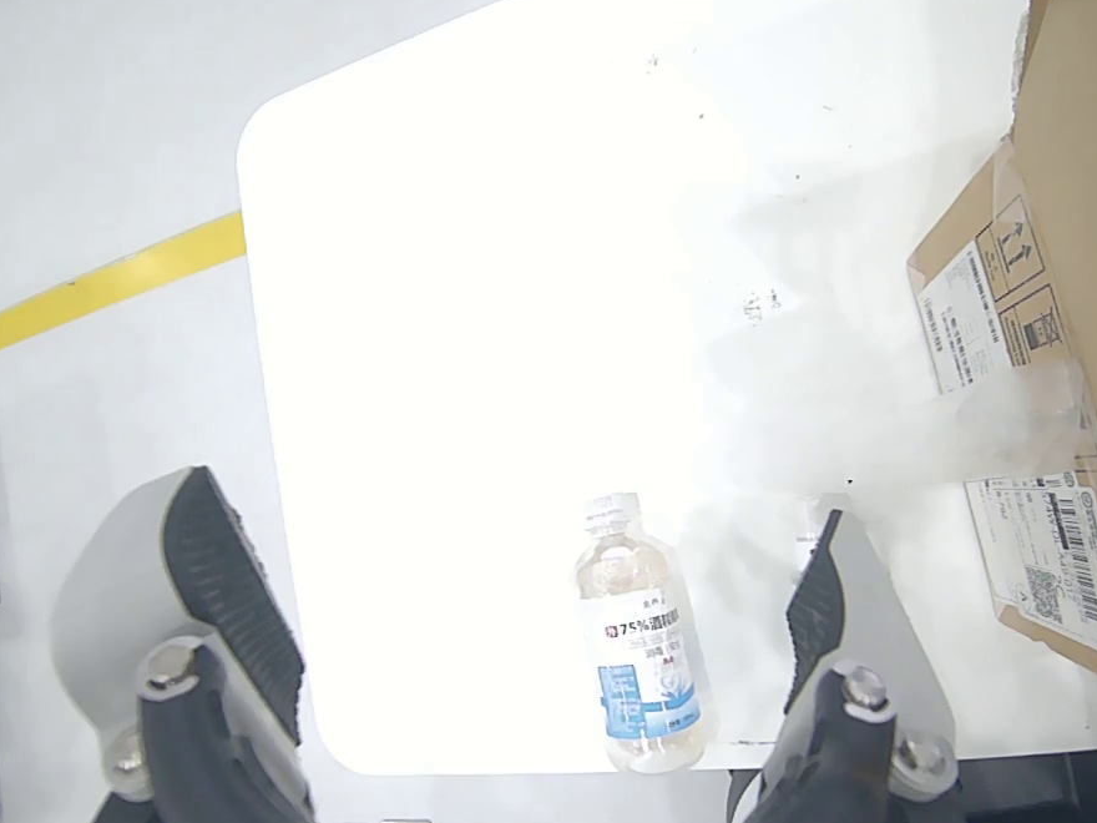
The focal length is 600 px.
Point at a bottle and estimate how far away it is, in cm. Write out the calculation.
Pixel: (645, 649)
Edge pixels: (606, 494), (670, 771)
Size in pixels = √((670 - 606)² + (771 - 494)²) = 284 px
Physical size ≈ 17.9 cm
Distance from the camera = focal length × physical size / size in pixels = 600 × 17.9 / 284 = 37.8 cm
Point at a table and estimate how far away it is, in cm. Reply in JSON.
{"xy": [504, 236], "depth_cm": 45.6}
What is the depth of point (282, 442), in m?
0.519
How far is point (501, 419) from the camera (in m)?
0.460
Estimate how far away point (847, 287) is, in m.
0.386
